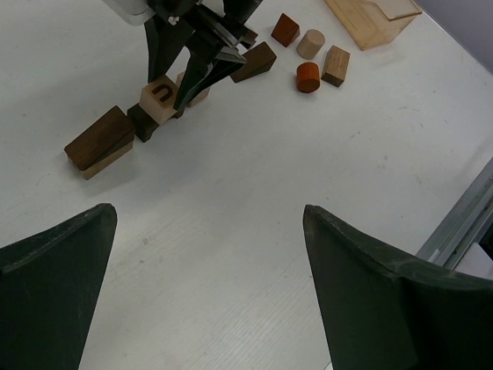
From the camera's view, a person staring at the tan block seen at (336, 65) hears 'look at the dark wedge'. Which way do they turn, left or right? left
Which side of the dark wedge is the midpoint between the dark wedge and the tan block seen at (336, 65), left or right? right
